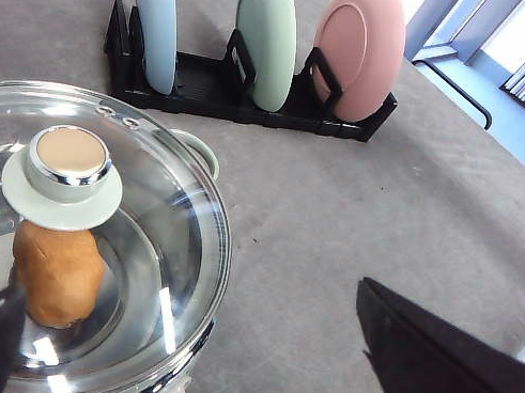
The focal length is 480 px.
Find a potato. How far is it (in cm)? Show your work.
Pixel: (58, 277)
Opposite edges: (16, 270), (100, 283)
Size in the image = √((100 − 16)² + (283 − 270)²) = 85 px
Real size ≈ 6.1 cm
Depth = focal length × real size / size in the image = 480 × 6.1 / 85 = 34.4 cm
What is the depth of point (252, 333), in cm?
47.1
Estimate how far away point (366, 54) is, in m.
0.64
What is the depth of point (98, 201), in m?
0.29
